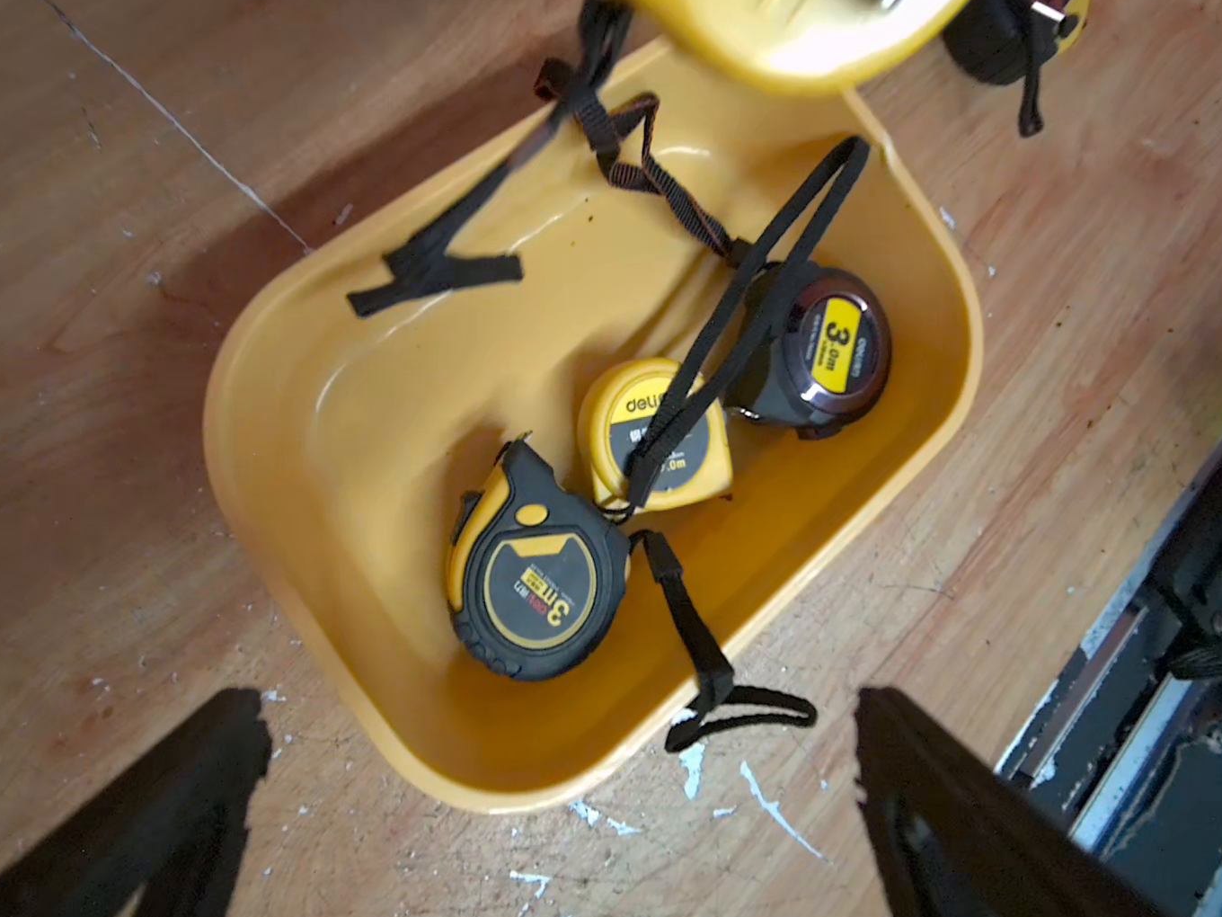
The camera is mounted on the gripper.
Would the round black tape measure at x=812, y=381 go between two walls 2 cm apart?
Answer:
No.
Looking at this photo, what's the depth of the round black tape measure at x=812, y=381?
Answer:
~23.6 cm.
